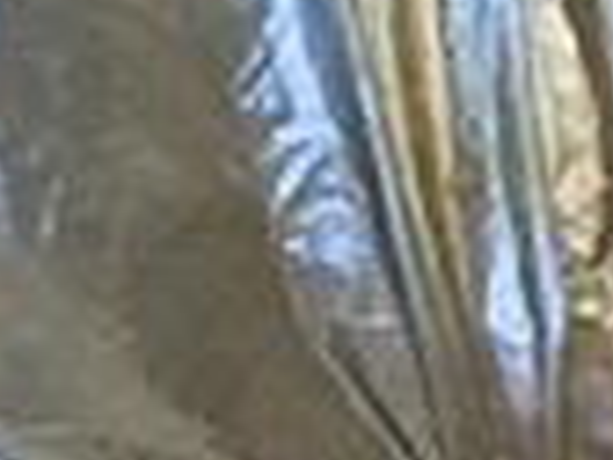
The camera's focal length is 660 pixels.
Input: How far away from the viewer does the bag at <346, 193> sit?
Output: 126 millimetres
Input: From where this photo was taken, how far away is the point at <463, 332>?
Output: 118 millimetres
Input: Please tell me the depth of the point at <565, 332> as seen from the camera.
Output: 114 millimetres
